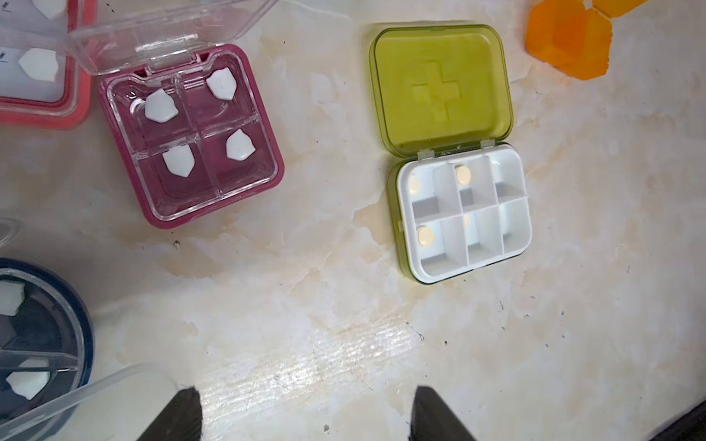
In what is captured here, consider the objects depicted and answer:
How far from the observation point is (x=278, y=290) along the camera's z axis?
0.187 m

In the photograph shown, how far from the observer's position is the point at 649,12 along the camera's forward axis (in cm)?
34.4

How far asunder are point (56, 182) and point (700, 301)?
49.3cm

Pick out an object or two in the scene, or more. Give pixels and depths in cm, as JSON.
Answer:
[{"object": "maroon pillbox", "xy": [191, 134], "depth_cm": 15.8}]

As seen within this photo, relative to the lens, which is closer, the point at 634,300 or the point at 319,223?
the point at 319,223

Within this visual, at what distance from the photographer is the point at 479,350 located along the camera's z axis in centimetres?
25.1

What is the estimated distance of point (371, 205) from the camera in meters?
0.214

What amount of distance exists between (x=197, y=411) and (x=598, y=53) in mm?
322

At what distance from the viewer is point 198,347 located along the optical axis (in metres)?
0.167

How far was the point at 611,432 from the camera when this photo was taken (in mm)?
311

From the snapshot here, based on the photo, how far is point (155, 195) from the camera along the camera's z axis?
0.146 meters

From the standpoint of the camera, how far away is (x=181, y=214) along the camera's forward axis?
5.87 inches

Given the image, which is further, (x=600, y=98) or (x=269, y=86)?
(x=600, y=98)

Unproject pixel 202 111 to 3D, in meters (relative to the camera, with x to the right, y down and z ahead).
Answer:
(-0.071, -0.048, 0.160)

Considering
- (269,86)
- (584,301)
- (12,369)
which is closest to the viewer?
(12,369)

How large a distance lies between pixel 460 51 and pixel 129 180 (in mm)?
209

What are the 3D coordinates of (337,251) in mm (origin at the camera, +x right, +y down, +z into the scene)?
(-10, 16, 204)

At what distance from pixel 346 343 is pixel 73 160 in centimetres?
16.1
